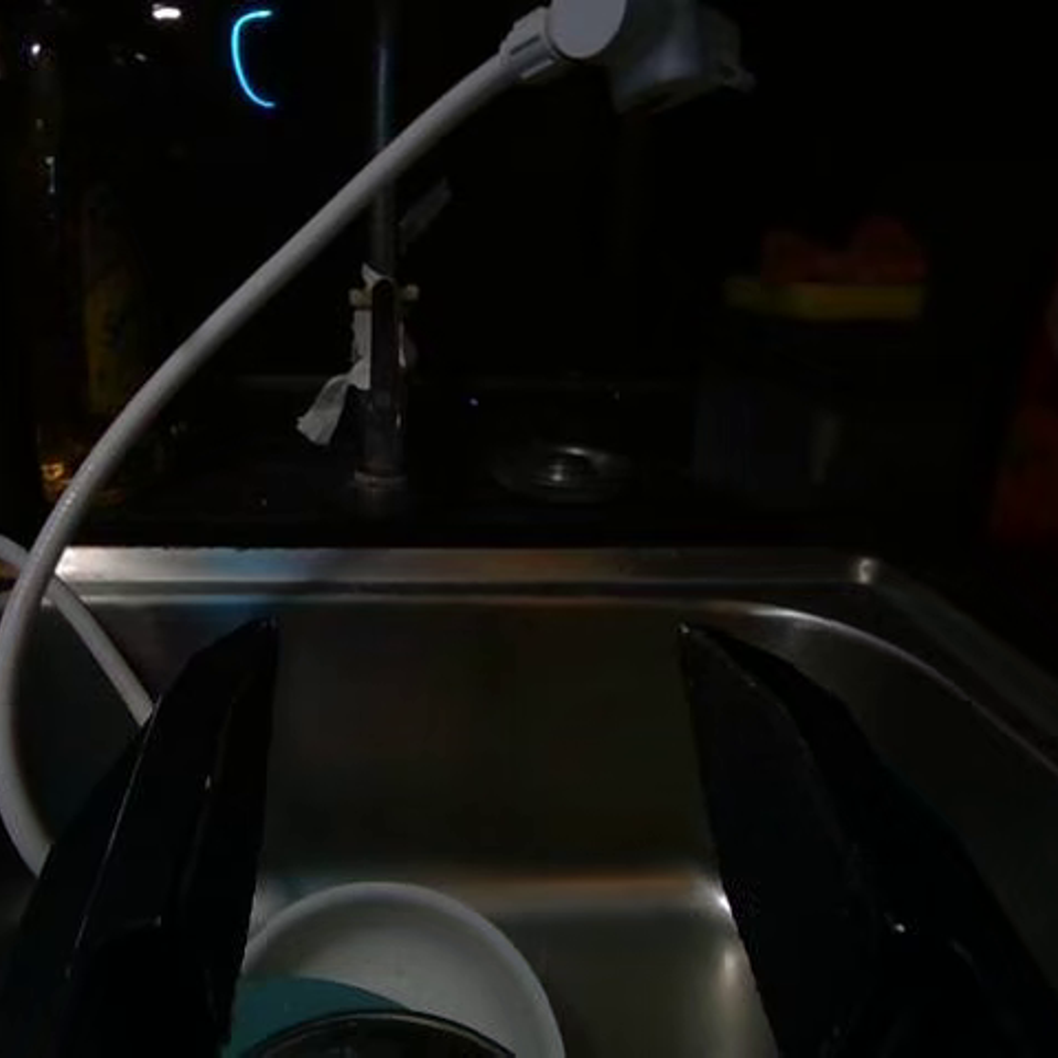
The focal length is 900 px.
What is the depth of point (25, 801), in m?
0.312
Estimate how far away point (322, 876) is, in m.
0.463
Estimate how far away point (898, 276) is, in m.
0.443
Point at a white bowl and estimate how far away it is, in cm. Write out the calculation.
Pixel: (411, 946)
Edges: (277, 914), (546, 995)
Size in the image = √((546 - 277)² + (995 - 914)²) = 281 px
Physical size ≈ 11.8 cm
Depth = focal length · physical size / size in the image = 900 · 11.8 / 281 = 37.8 cm
